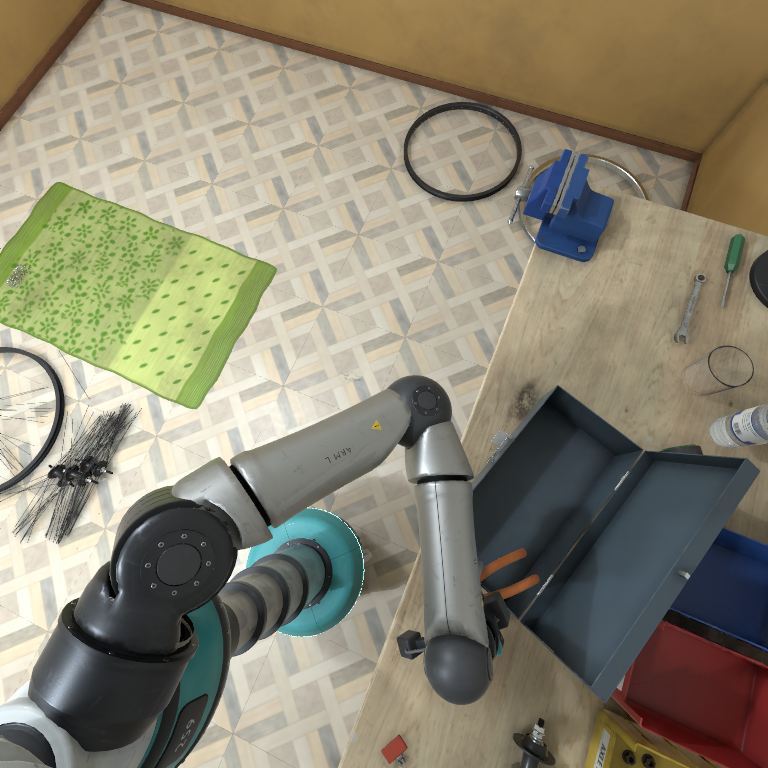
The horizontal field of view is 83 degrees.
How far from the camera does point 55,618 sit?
1624mm

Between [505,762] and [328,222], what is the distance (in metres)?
1.988

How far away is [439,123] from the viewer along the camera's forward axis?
2.172m

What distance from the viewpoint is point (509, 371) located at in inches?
35.31

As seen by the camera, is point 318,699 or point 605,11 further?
point 605,11

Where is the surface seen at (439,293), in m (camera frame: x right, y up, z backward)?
(0.249, 0.406, -1.918)

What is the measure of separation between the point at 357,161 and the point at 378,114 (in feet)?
1.010

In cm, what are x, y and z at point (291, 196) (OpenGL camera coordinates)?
(-45.2, 91.6, -209.2)

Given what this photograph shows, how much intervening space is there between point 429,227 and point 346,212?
1.330 feet

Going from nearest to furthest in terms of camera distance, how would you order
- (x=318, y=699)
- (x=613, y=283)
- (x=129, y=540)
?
1. (x=129, y=540)
2. (x=613, y=283)
3. (x=318, y=699)

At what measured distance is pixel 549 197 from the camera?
0.861 m

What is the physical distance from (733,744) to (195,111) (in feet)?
9.863

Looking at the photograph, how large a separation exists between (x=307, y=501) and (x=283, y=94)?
250.8 cm

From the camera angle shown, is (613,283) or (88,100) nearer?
(613,283)

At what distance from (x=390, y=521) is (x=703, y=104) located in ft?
7.138

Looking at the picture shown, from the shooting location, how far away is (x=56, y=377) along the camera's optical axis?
1.886 metres

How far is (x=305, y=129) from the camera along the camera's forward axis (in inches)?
86.57

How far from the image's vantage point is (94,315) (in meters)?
1.961

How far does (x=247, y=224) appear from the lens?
2059mm

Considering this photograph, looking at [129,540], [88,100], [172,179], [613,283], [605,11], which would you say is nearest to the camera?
[129,540]

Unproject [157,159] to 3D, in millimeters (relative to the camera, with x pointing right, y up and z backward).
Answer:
(-1158, 1148, -2188)

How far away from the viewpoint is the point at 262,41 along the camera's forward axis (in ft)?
7.798

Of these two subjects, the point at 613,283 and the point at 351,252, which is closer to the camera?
the point at 613,283
